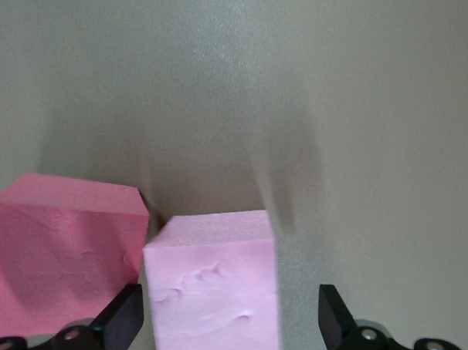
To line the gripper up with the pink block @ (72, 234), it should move 6.9 centimetres left and 4.4 centimetres up.
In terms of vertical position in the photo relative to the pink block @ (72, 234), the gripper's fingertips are further down.
